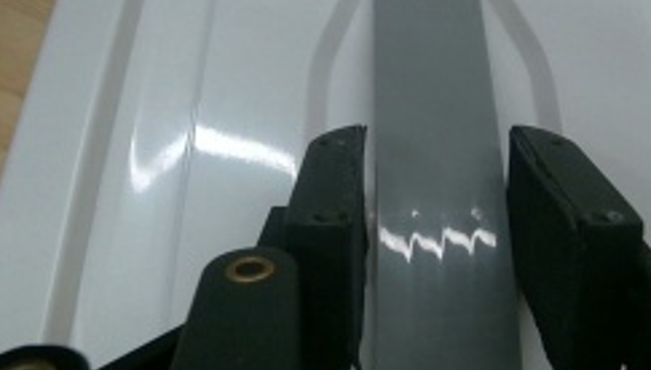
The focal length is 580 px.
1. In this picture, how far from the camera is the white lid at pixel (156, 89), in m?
Roughly 0.139 meters.
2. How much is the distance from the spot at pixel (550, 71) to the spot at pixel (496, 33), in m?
Just about 0.016 meters.
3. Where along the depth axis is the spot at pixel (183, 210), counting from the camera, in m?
Somewhere near 0.127 meters.
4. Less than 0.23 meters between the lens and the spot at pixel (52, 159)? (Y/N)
Y
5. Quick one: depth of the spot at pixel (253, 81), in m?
About 0.137 meters from the camera.
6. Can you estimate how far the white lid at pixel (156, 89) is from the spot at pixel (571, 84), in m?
Roughly 0.097 meters in a straight line.
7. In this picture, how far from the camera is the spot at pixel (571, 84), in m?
It's about 0.129 meters away.
